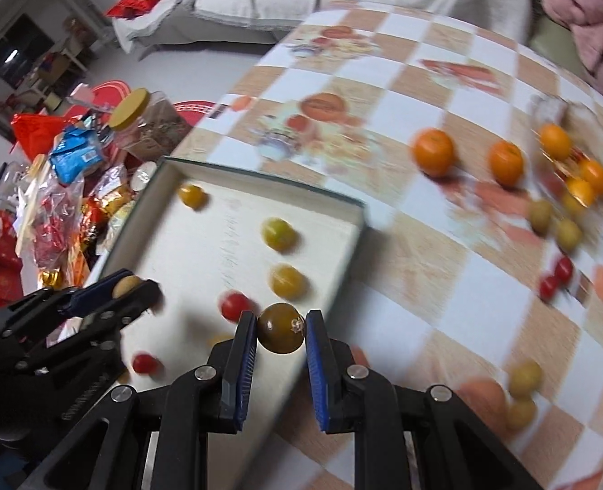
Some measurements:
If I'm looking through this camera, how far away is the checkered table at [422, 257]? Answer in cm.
18.9
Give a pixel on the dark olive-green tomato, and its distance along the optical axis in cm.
[281, 327], 11.3 cm
